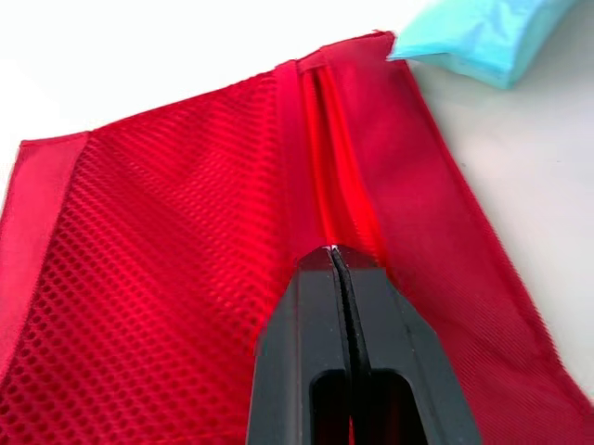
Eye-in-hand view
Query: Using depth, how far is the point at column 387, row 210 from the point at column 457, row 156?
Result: 3.0 centimeters
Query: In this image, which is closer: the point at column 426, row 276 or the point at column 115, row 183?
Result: the point at column 426, row 276
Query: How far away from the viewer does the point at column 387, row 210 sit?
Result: 10.4 centimeters
